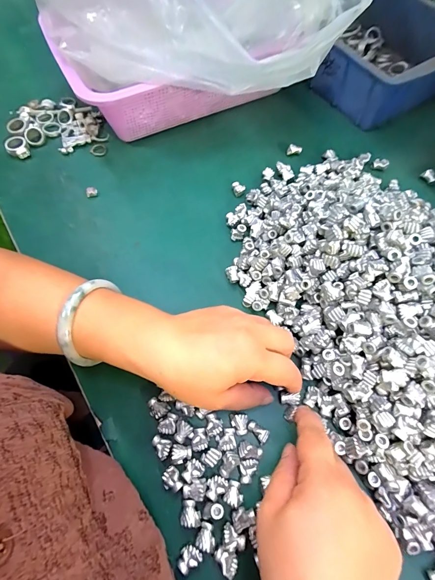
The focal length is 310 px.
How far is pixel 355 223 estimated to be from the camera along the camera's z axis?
0.866 ft

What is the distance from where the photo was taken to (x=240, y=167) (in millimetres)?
384

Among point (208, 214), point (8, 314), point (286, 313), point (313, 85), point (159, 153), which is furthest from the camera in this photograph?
point (313, 85)

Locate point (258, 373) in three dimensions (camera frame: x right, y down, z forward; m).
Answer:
(0.028, 0.058, 0.212)

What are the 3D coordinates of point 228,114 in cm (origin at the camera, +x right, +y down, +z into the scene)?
(1.5, -24.5, 42.9)

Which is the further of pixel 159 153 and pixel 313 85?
pixel 313 85

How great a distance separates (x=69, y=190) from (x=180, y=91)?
0.577 ft

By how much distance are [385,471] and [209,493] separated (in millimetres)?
130

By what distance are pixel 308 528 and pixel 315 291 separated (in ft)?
0.583

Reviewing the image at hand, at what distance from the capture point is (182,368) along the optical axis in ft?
0.674

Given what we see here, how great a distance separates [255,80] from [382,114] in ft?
0.655

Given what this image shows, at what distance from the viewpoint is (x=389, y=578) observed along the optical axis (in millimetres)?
169

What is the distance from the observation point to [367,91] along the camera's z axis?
0.382m

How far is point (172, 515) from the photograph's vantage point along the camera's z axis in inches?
9.13

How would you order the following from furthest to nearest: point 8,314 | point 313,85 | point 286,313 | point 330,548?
point 313,85, point 286,313, point 8,314, point 330,548

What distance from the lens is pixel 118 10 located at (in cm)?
29.2

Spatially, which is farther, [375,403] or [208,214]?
[208,214]

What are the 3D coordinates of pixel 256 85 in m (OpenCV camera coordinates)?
(0.039, -0.206, 0.310)

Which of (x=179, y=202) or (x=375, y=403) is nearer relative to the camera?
(x=375, y=403)

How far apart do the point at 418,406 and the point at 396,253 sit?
11.5 centimetres

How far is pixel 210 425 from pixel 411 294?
19.2 centimetres

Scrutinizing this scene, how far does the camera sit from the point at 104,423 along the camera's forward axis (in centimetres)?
25.8

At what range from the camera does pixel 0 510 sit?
0.452 feet
